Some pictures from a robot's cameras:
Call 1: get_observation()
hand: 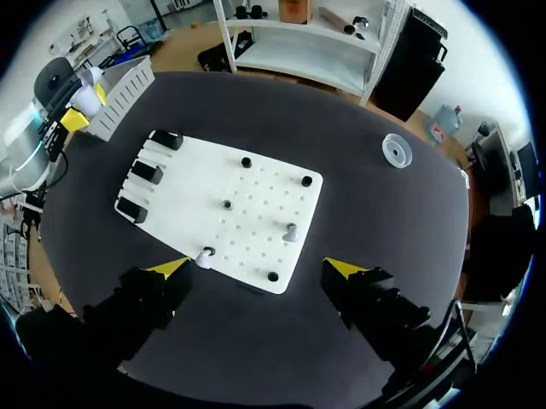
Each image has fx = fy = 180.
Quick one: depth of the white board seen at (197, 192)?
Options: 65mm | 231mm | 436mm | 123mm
231mm
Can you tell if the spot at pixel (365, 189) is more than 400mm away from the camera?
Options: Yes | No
No
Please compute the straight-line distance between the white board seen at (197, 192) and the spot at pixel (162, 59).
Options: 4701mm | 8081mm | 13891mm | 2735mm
2735mm
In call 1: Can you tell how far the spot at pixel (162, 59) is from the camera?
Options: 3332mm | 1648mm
1648mm
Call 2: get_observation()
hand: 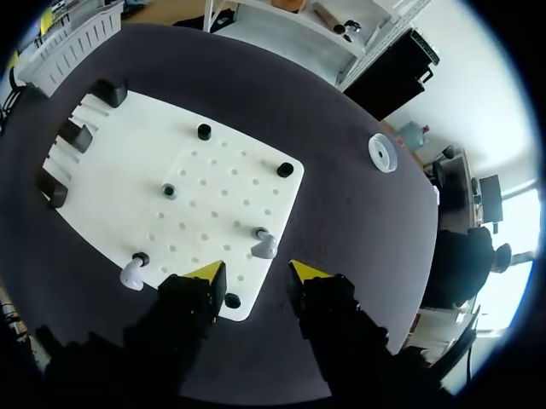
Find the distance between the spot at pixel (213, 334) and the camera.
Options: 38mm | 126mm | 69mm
126mm
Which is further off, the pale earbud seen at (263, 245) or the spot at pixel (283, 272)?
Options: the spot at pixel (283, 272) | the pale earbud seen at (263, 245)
the spot at pixel (283, 272)
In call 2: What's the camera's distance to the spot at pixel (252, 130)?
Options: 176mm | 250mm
176mm
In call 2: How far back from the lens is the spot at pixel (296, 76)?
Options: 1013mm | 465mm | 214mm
214mm
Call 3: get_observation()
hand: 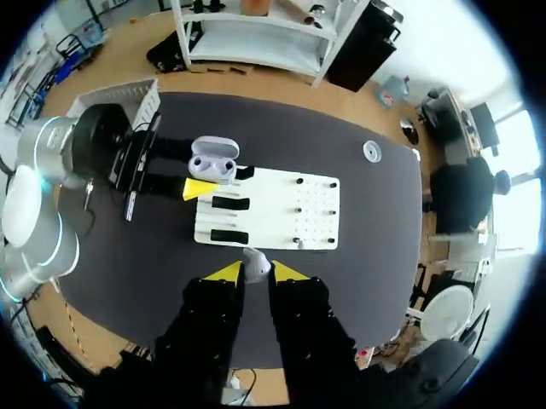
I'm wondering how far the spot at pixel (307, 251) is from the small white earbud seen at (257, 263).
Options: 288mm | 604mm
288mm
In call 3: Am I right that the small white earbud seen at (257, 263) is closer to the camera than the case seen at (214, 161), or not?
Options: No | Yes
Yes
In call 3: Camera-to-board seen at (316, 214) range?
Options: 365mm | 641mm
365mm
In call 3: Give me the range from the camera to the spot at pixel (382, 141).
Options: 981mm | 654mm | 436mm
436mm
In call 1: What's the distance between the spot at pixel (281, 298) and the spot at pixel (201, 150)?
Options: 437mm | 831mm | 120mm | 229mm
229mm
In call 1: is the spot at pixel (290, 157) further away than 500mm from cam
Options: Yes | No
No
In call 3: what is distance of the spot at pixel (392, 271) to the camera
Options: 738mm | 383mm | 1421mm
383mm
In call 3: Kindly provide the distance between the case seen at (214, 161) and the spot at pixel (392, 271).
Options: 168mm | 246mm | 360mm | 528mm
528mm
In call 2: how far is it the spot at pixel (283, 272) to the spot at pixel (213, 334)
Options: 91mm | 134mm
91mm
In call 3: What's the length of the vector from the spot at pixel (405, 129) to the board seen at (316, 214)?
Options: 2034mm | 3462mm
2034mm
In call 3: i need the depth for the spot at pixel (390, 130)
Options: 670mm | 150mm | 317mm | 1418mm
1418mm
